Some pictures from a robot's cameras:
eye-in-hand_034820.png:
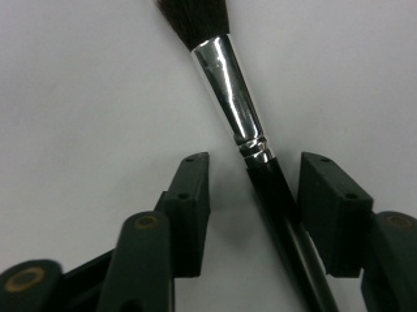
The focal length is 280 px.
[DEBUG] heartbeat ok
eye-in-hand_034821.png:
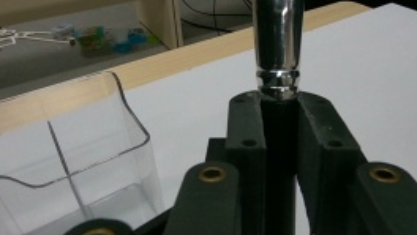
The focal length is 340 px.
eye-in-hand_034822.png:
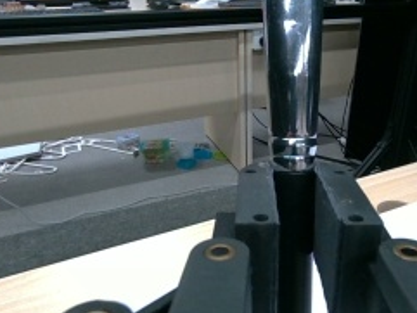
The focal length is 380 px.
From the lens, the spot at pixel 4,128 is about 56 inches away.
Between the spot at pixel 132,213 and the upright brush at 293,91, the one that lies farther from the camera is the spot at pixel 132,213.
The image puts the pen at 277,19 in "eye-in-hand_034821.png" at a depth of 3 inches.
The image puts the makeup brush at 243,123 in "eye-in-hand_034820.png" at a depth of 4 inches.
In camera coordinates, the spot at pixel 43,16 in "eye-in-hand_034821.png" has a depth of 57 inches.
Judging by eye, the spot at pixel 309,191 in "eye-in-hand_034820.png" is 3 inches from the camera.
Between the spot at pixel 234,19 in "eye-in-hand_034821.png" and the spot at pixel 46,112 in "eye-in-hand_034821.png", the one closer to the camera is the spot at pixel 46,112 in "eye-in-hand_034821.png".
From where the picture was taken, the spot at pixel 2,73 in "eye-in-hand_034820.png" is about 5 inches away.
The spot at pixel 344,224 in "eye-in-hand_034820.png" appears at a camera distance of 3 inches.
